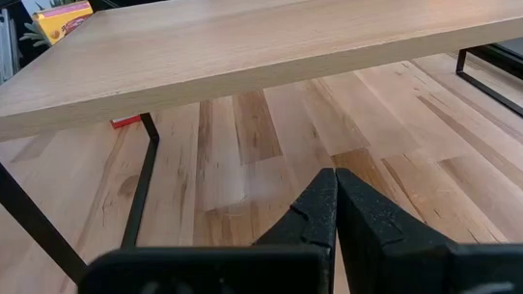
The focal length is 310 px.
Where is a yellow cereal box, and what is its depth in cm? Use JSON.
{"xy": [58, 19], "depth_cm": 43.1}
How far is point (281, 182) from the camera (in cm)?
29.2
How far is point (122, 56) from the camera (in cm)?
17.7
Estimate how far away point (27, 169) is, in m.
0.346
